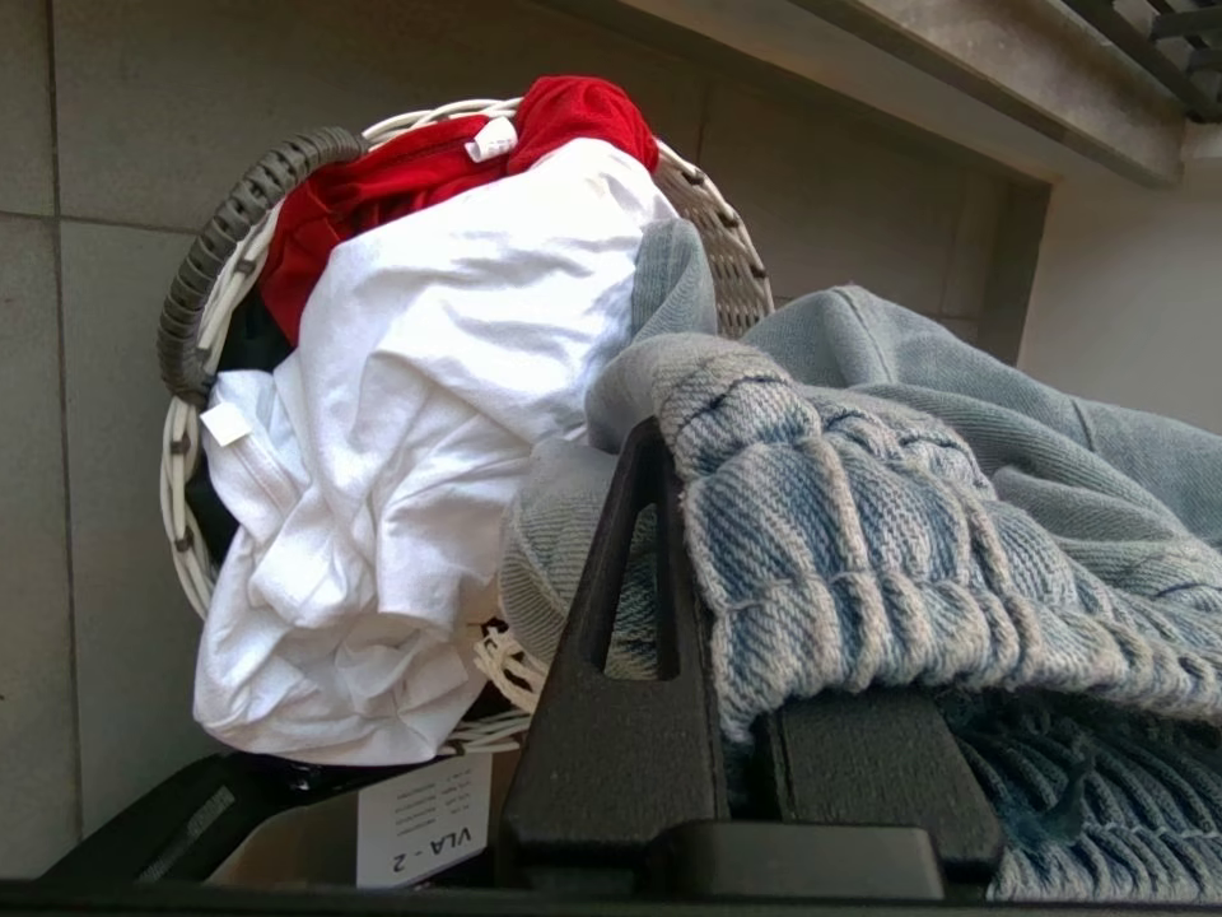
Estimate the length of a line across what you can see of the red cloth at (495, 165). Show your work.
Actual size ~ 18.6 cm
Opposite edges: (260, 279), (630, 100)
Size in pixels = sqrt((630 - 260)**2 + (279 - 100)**2) = 411 px
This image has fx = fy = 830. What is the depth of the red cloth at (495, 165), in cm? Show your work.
Depth = focal length * actual size / size in pixels = 830 * 18.6 / 411 = 37.6 cm
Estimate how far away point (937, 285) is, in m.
1.322
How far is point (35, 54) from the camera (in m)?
0.539
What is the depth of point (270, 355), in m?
0.368
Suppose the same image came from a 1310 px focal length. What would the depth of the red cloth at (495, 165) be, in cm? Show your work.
Depth = focal length * actual size / size in pixels = 1310 * 18.6 / 411 = 59.3 cm
